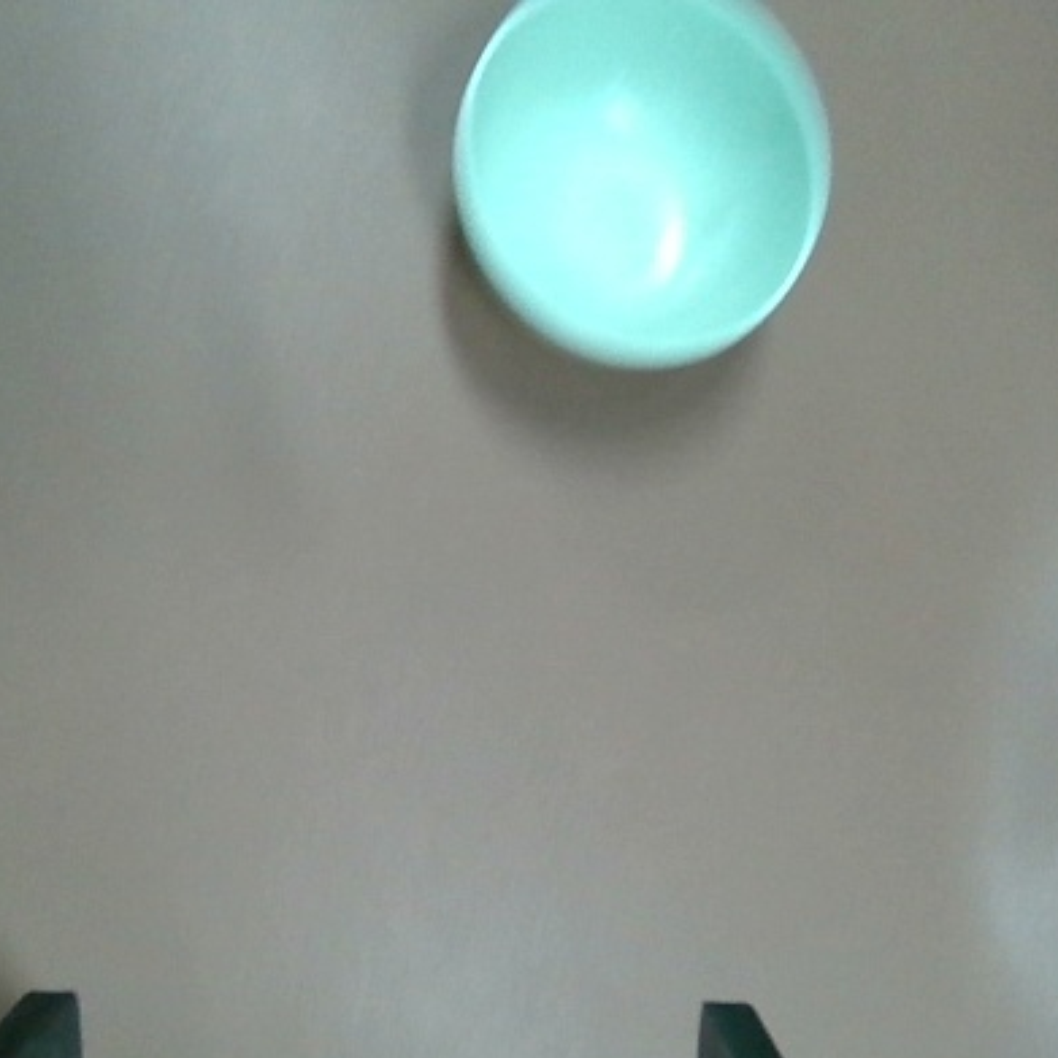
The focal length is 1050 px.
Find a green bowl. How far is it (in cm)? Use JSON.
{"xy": [639, 136], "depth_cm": 40.2}
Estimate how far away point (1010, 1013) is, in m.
0.462
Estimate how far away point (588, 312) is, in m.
0.394
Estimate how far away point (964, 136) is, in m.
0.441
